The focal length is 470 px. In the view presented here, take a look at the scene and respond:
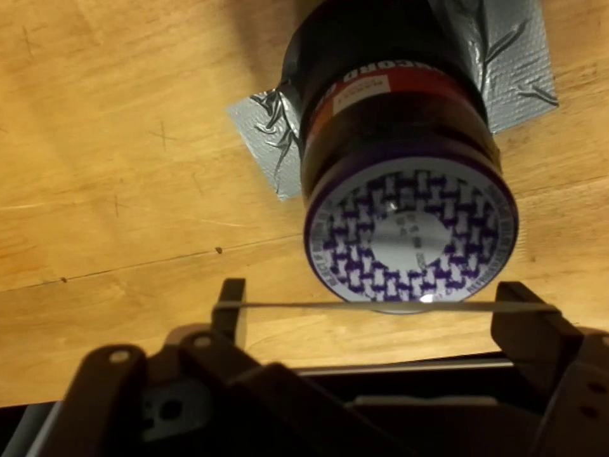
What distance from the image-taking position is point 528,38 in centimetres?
23.8

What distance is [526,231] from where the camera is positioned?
311 millimetres

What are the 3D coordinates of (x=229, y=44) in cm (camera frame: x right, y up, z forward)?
(-4.0, 9.8, 24.8)

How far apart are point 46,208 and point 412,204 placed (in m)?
0.28

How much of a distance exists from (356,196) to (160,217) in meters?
0.21

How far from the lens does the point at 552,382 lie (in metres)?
0.13

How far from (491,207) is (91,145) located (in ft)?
0.81

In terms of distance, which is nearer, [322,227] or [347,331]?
[322,227]

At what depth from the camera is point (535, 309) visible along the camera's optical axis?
138 millimetres

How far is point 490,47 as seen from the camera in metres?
0.24

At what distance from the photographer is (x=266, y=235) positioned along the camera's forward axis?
328 mm

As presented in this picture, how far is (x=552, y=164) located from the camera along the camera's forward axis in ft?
0.92

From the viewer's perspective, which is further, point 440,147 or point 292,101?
point 292,101

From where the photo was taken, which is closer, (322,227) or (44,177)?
(322,227)

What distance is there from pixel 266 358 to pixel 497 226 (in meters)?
0.30

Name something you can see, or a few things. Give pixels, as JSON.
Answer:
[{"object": "thin beige rubber band", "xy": [386, 306]}]

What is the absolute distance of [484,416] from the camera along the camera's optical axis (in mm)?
93

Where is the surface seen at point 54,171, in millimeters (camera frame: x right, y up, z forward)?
(-168, 38, 305)
